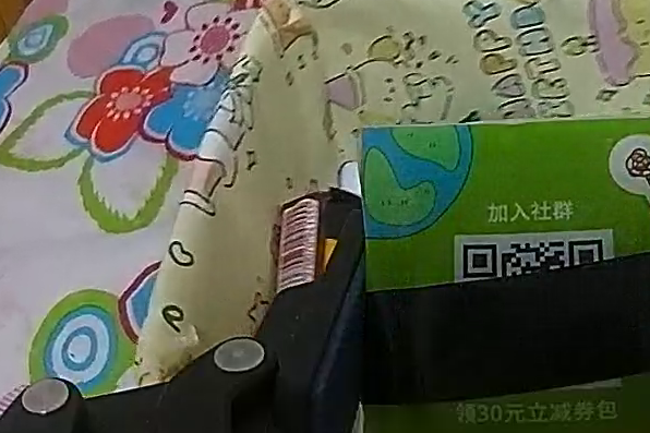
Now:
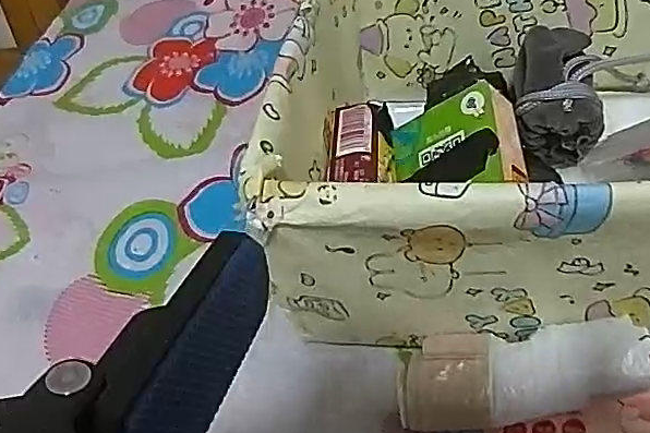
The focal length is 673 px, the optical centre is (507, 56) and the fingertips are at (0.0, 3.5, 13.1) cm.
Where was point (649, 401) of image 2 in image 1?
out of view
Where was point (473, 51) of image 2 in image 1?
[476, 105]
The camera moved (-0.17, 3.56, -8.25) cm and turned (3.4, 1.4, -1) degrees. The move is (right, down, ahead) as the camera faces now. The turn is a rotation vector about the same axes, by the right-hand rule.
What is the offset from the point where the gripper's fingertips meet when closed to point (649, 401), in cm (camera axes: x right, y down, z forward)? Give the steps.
In image 1: out of view, so can't triangulate
Depth by eye ≈ 22.5 cm
Right of the camera ≈ 5.3 cm
Down from the camera ≈ 13.0 cm
From the fingertips = (right, down, depth) - fingertips = (5.3, 13.0, 22.5) - (0.0, 3.5, 13.1) = (5.3, 9.5, 9.4) cm
Between the fingers? no
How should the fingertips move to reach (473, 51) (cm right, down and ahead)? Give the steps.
In image 1: (476, 105)
Lens distortion: small
Without the rotation = (476, 105) rotated by (-3.4, -1.4, 1) degrees = (458, 145)
Disparity in y = 145 - 51 = 94 px
Pixels from centre = 145 - 56 = 89 px
Depth = (focal length × move down - pixels from centre × move ahead) / disparity = (673 × 3.56 - 89 × (-8.25)) / 94 = (2395.88 - (-734.25)) / 94 = 3130.13 / 94 = 33.3 cm
Right of the camera = (x - centre x) × depth / focal length = (473 - 507) × 33.3 / 673 = -1.7 cm
Down from the camera = (y - centre y) × depth / focal length = (51 - 56) × 33.3 / 673 = -0.2 cm
From the fingertips = (right, down, depth) - fingertips = (-1.7, -0.2, 33.3) - (0.0, 3.5, 13.1) = (-1.7, -3.7, 20.2) cm
Between the fingers? no
